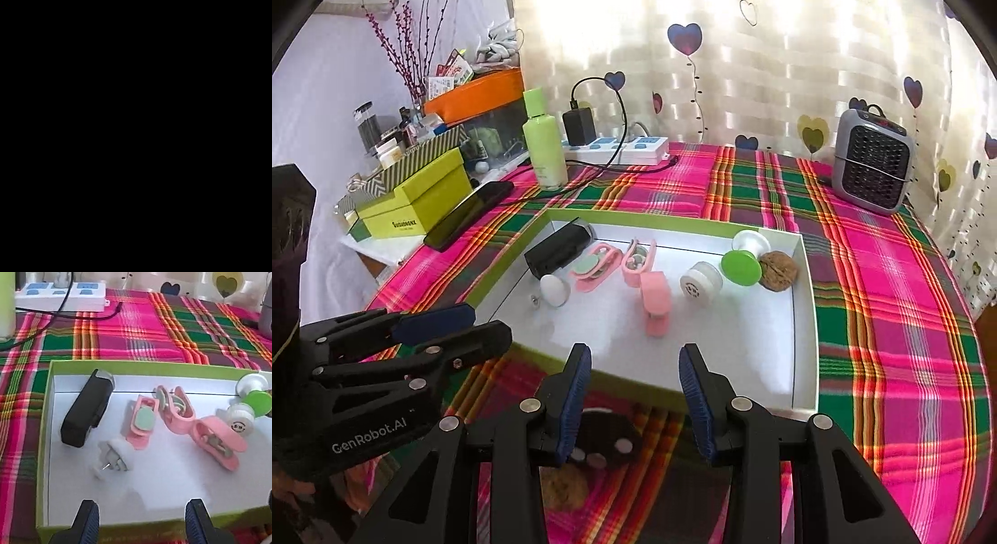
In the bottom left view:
width of the black case @ column 84, row 412 in scene: 2.4 cm.
the black case @ column 84, row 412 depth value: 19.0 cm.
the white plug @ column 112, row 462 depth value: 18.3 cm.
Euclidean the white plug @ column 112, row 462–the black case @ column 84, row 412: 4.1 cm.
